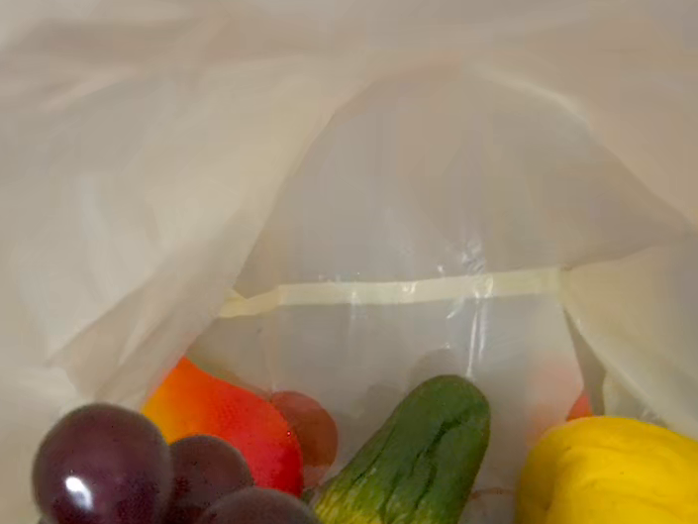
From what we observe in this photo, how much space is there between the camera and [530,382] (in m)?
0.265

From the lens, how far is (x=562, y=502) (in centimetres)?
21.5

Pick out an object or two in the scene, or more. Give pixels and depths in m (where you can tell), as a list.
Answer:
- red-orange mango (227, 427)
- green-yellow fruit (405, 506): 0.222 m

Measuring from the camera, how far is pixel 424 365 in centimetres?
26.8

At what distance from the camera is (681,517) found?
0.681 ft

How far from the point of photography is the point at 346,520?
0.216 metres

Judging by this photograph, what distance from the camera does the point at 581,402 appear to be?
0.264 m

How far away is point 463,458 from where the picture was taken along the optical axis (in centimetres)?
24.1

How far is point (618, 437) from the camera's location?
222 millimetres
